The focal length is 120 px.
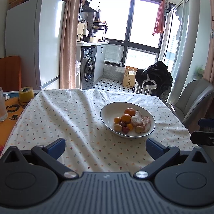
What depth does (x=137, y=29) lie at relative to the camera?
2381 millimetres

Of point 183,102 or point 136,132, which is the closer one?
point 136,132

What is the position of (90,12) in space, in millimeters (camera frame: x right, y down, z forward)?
(-400, -2312, 2307)

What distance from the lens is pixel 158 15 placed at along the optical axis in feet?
5.33

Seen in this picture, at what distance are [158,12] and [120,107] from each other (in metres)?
2.31

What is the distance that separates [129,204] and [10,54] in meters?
1.43

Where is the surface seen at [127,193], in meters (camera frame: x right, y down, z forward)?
(0.009, 0.039, 0.045)

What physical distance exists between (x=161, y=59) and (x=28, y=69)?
258.9 cm

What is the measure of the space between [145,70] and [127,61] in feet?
5.32

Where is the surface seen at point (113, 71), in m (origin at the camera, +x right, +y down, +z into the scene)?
(0.173, -0.896, 3.003)

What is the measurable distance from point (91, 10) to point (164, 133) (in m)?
2.45

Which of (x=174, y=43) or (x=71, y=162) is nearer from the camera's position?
(x=71, y=162)

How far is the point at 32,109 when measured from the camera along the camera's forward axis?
44.8cm

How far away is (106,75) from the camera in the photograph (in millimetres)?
3067

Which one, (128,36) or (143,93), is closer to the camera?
(143,93)

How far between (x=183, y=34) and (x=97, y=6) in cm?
171.9

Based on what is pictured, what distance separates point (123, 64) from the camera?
290.7 centimetres

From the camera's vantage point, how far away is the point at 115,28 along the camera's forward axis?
2.54 metres

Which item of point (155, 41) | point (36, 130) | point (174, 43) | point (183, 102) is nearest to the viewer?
point (36, 130)

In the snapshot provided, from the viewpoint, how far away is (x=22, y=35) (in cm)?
76.3

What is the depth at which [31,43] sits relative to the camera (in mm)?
797

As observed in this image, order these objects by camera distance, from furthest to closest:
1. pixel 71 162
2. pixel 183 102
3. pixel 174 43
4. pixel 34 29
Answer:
1. pixel 174 43
2. pixel 183 102
3. pixel 34 29
4. pixel 71 162

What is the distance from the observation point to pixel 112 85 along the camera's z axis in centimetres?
268.3
